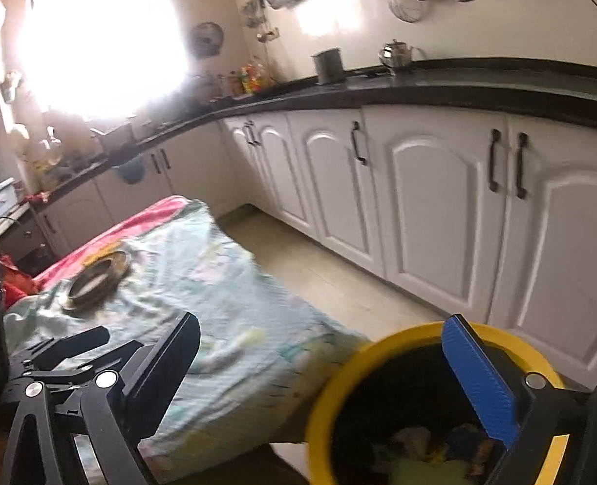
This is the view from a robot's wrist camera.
Please determine how far apart point (x=147, y=137) and the bin @ (x=318, y=422) are.
(A) 193.5 cm
(B) 120.1 cm
(C) 311.9 cm
(A) 193.5 cm
does the camera sit more than 37 cm from the bin @ (x=318, y=422)
(A) Yes
(B) No
(B) No
Estimate the distance between the camera and point (x=189, y=51).
(A) 185.0 cm
(B) 326.7 cm
(A) 185.0 cm
Which is more close to camera, point (x=293, y=479) or point (x=147, y=137)?
(A) point (x=147, y=137)
(B) point (x=293, y=479)
(B) point (x=293, y=479)
Find the distance between point (x=538, y=107) and the camera.
(A) 32.9 cm
(B) 52.4 cm
(A) 32.9 cm
How far does point (x=274, y=362) lie from the point of view of this shot?
(A) 18.2 cm
(B) 29.4 cm
(C) 11.3 cm
(B) 29.4 cm
Of point (x=126, y=152) and point (x=433, y=405), which lies nearer to the camera?
(A) point (x=126, y=152)
(B) point (x=433, y=405)
(B) point (x=433, y=405)
